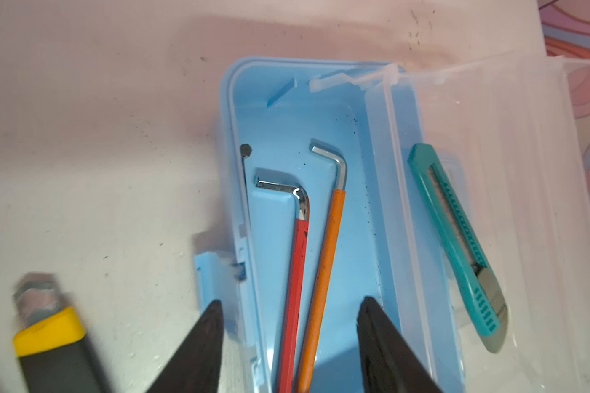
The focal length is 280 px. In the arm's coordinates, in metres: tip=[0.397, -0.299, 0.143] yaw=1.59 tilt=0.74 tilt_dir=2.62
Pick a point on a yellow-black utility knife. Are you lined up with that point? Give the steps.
Yellow-black utility knife: pixel (53, 345)
Spot straight below the gripper: (232, 273)
Gap right in the image ≈ -0.089 m
Gap up in the image ≈ -0.039 m
Image right, in the arm's axes = (cos(yaw), sin(yaw)) = (cos(1.59), sin(1.59)) = (-0.019, 1.000)
Image up, in the arm's axes = (-sin(yaw), cos(yaw)) = (-1.000, -0.019)
Move = gap right × image right + gap up × image up = -0.089 × (-0.019, 1.000) + (-0.039) × (-1.000, -0.019) = (0.041, -0.088) m
Target = tip + move = (0.397, -0.299) + (0.041, -0.088) = (0.438, -0.387) m
Distance to move = √(0.041² + (-0.088)²) = 0.097 m
Lined up (within 0.02 m)? 0.097 ≥ 0.02, so no
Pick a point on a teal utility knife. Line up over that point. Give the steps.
Teal utility knife: pixel (455, 241)
Spot straight below the gripper: (232, 273)
Gap right in the image ≈ 0.158 m
Gap up in the image ≈ 0.009 m
Image right, in the arm's axes = (cos(yaw), sin(yaw)) = (cos(1.59), sin(1.59)) = (-0.019, 1.000)
Image up, in the arm's axes = (-sin(yaw), cos(yaw)) = (-1.000, -0.019)
Move = gap right × image right + gap up × image up = 0.158 × (-0.019, 1.000) + 0.009 × (-1.000, -0.019) = (-0.012, 0.158) m
Target = tip + move = (0.397, -0.299) + (-0.012, 0.158) = (0.385, -0.141) m
Distance to move = √((-0.012)² + 0.158²) = 0.158 m
Lined up to begin with (within 0.02 m)? 0.158 ≥ 0.02, so no
